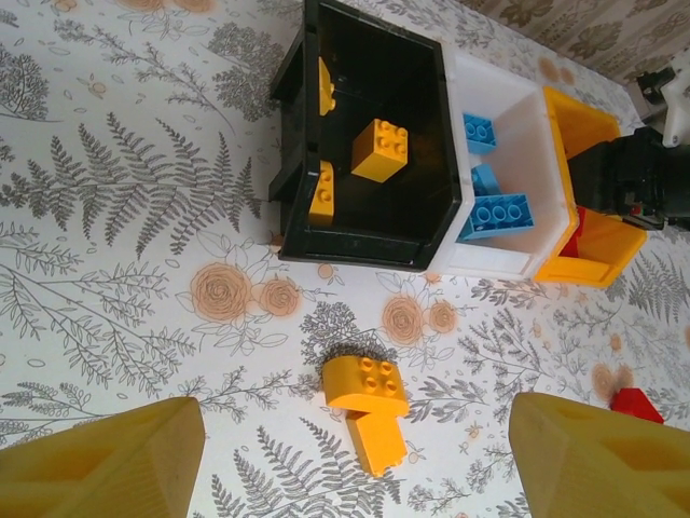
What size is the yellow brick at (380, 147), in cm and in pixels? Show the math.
Physical span ≈ 5.1 cm
Edge pixels: (380, 120), (380, 181)
Span in pixels = 181 − 120 = 61 px
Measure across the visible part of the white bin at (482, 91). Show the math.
Physical span ≈ 18.3 cm
Edge pixels: (496, 277), (510, 72)
Span in pixels = √((510 − 496)² + (277 − 72)²) = 205 px
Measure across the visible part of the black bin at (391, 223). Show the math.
Physical span ≈ 13.2 cm
Edge pixels: (281, 134), (451, 136)
Span in pixels = √((451 − 281)² + (136 − 134)²) = 170 px
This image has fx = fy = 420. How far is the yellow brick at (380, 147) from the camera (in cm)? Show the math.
Depth = focal length × physical span ÷ span in pixels = 420 × 5.1 ÷ 61 = 35.1 cm
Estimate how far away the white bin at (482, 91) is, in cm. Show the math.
Depth = focal length × physical span ÷ span in pixels = 420 × 18.3 ÷ 205 = 37.5 cm
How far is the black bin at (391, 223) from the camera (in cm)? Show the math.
Depth = focal length × physical span ÷ span in pixels = 420 × 13.2 ÷ 170 = 32.6 cm
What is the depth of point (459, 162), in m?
0.311
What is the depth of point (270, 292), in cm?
29.9
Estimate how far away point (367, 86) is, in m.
0.370
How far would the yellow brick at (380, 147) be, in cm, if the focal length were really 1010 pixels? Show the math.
Depth = focal length × physical span ÷ span in pixels = 1010 × 5.1 ÷ 61 = 84.4 cm
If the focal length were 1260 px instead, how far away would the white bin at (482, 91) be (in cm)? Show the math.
Depth = focal length × physical span ÷ span in pixels = 1260 × 18.3 ÷ 205 = 112.5 cm
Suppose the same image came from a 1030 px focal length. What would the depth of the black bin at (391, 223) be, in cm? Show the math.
Depth = focal length × physical span ÷ span in pixels = 1030 × 13.2 ÷ 170 = 80.0 cm
